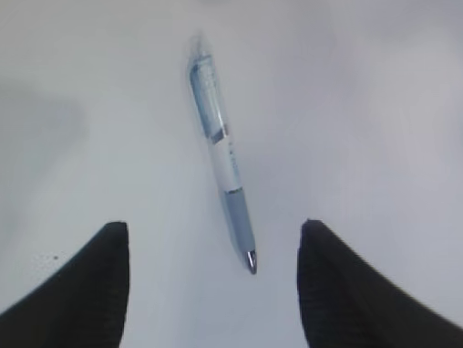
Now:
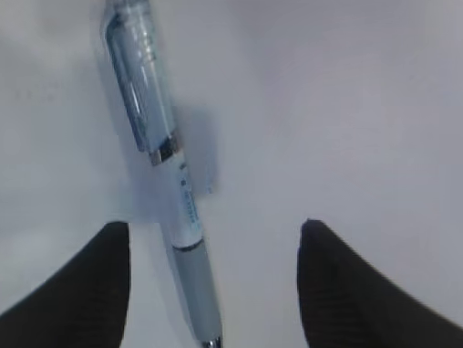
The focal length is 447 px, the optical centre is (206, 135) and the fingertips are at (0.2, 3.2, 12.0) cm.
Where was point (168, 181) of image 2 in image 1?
[221, 152]
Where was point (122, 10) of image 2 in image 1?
[198, 62]
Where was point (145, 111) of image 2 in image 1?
[209, 115]
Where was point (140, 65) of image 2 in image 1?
[207, 89]
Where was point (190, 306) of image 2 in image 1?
[235, 229]
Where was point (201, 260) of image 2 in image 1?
[241, 198]
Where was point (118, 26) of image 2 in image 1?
[196, 70]
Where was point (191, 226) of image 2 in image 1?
[235, 178]
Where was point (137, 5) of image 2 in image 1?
[206, 59]
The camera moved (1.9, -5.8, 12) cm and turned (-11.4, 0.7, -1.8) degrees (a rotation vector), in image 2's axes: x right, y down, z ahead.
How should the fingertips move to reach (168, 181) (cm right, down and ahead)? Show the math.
Same point in image 1: (221, 152)
Lens distortion: small
Corrected for the turn = (221, 152) rotated by (11.4, -0.7, 1.8) degrees = (217, 63)
Disparity in y = 63 - 181 = -118 px
Pixels from centre = 63 - 135 = -72 px
Depth = (focal length * move down - pixels from centre * move ahead) / disparity = (447 * (-5.8) - (-72) * 12) / (-118) = (-2592.6 - (-864)) / (-118) = -1728.6 / (-118) = 14.6 cm
Right of the camera = (x - centre x) * depth / focal length = (168 - 206) * 14.6 / 447 = -1.2 cm
Down from the camera = (y - centre y) * depth / focal length = (181 - 135) * 14.6 / 447 = 1.5 cm
Offset = (right, down, depth) - fingertips = (-1.2, 1.5, 14.6) - (0.2, 3.2, 12.0) = (-1.4, -1.7, 2.6) cm
Between the fingers? no
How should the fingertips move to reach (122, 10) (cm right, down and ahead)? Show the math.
Same point in image 1: (198, 62)
Lens distortion: small
Corrected for the turn = (198, 62) rotated by (11.4, -0.7, 1.8) degrees = (196, -34)
Disparity in x = 196 - 122 = 74 px
Pixels from centre = 196 - 206 = -10 px
Depth = (focal length * move right - pixels from centre * move ahead) / disparity = (447 * 1.9 - (-10) * 12) / 74 = (849.3 - (-120)) / 74 = 969.3 / 74 = 13.1 cm
Right of the camera = (x - centre x) * depth / focal length = (122 - 206) * 13.1 / 447 = -2.5 cm
Down from the camera = (y - centre y) * depth / focal length = (10 - 135) * 13.1 / 447 = -3.7 cm
Offset = (right, down, depth) - fingertips = (-2.5, -3.7, 13.1) - (0.2, 3.2, 12.0) = (-2.7, -6.9, 1.1) cm
Between the fingers? no
